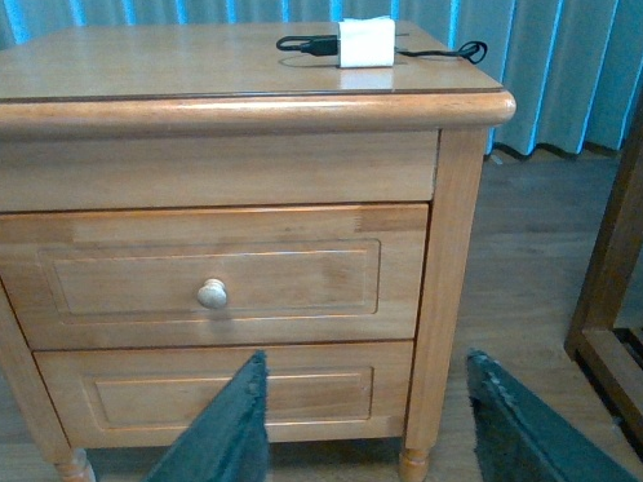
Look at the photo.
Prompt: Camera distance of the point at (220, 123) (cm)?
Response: Looks like 37.3 cm.

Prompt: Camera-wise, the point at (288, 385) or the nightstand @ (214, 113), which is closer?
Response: That would be the nightstand @ (214, 113).

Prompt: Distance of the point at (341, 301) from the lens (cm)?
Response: Approximately 47.2 cm.

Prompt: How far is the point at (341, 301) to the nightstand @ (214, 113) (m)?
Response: 0.203 m or so.

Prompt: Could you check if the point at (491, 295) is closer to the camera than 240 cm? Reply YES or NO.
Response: YES

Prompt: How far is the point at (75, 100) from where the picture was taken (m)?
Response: The point at (75, 100) sits about 0.370 m away.

